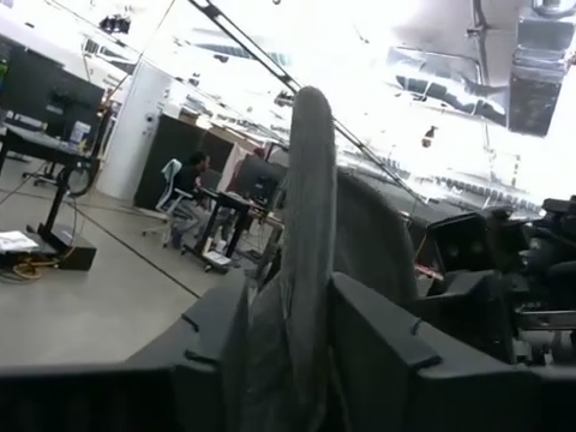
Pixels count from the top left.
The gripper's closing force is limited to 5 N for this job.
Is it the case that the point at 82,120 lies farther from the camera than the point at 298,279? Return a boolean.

True

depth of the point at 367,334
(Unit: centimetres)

The point at 367,334 sits about 8 cm away.

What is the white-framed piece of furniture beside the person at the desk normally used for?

It is a chair, used for sitting on.

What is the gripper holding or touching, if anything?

A dark grey object with a tall, rounded upright part is between the gripper's jaws, and it seems to be touching them.

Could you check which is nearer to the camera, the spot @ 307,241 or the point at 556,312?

Should be the spot @ 307,241.

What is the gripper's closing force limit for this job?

5 N

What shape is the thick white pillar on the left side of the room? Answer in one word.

Cylindrical

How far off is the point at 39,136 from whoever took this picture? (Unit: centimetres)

Somewhere near 238 cm.

